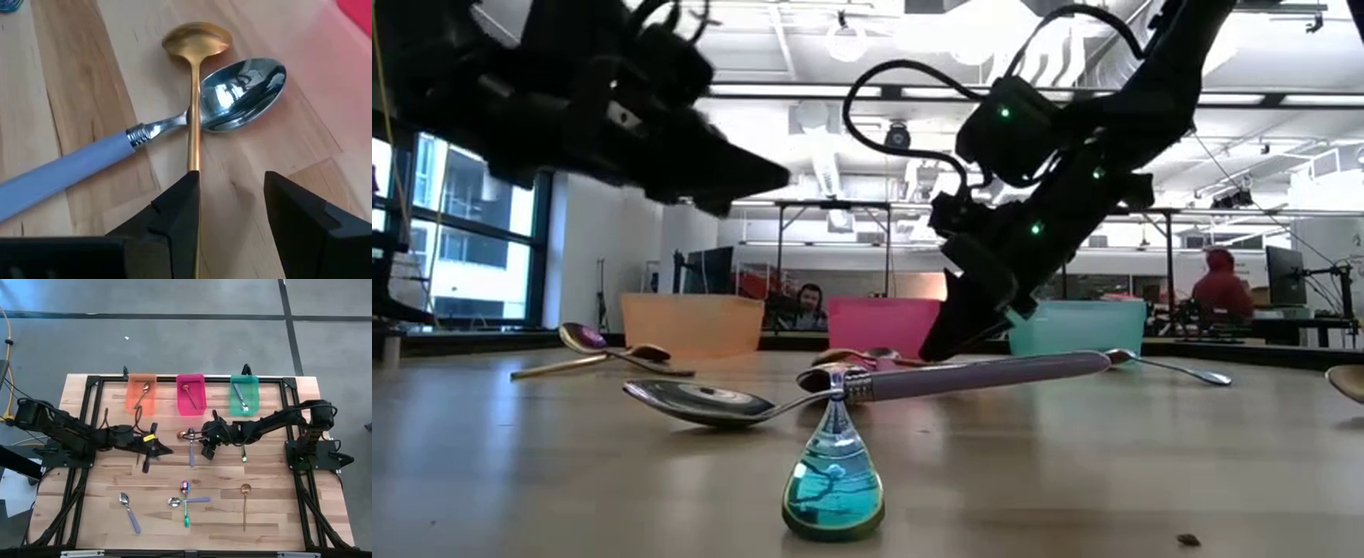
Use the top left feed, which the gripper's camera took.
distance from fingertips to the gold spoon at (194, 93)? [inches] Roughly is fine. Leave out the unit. 2
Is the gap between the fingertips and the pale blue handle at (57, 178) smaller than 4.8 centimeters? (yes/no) No
